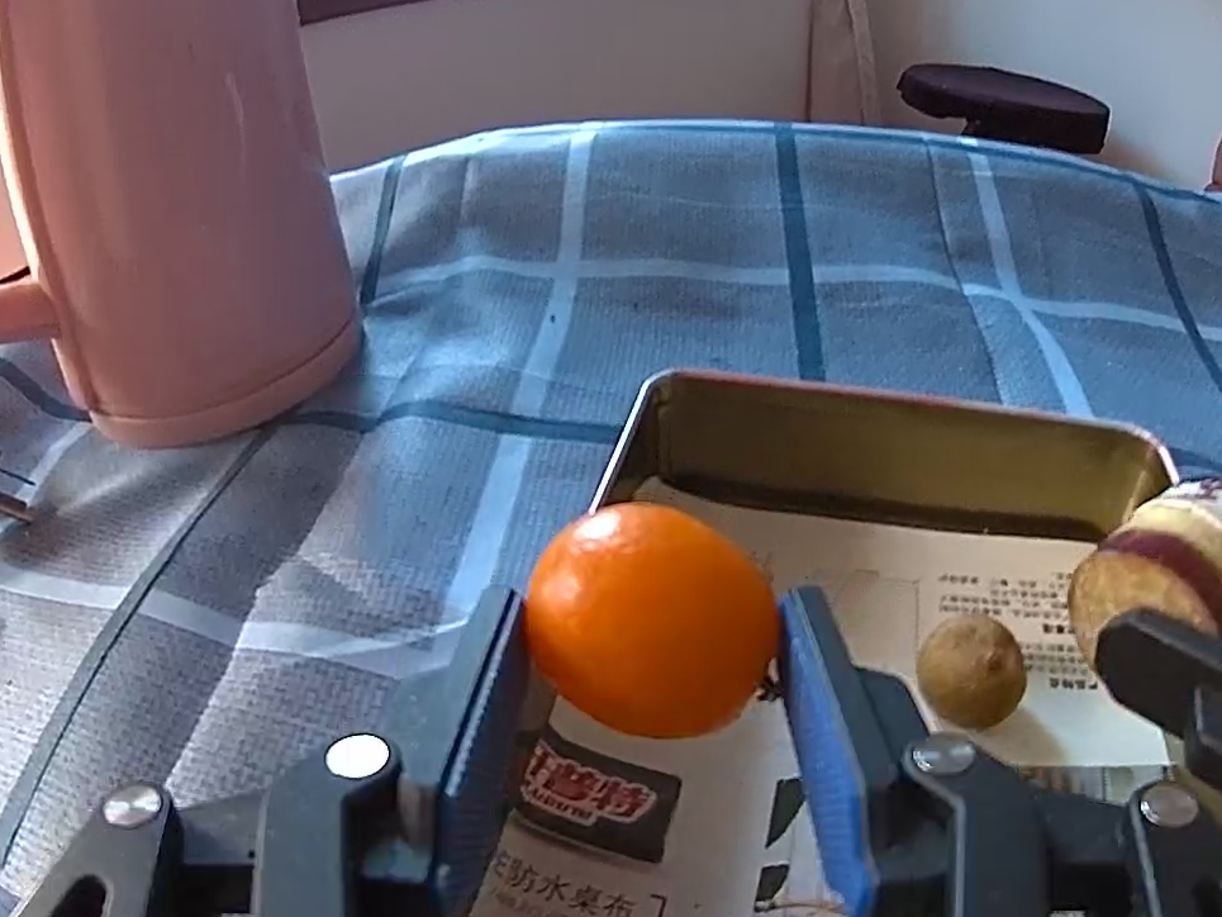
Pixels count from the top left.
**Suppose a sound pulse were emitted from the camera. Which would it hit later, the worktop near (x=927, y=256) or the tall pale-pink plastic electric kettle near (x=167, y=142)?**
the worktop

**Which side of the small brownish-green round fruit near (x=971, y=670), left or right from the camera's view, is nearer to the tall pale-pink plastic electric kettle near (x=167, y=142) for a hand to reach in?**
left

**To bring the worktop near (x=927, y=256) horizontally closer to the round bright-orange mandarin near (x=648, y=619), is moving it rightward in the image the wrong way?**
yes

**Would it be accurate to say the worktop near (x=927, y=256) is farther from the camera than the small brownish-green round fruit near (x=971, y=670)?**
yes

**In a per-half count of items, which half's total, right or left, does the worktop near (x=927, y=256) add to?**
right

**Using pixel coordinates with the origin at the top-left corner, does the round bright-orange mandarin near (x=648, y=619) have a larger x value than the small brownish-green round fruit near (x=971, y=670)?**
no

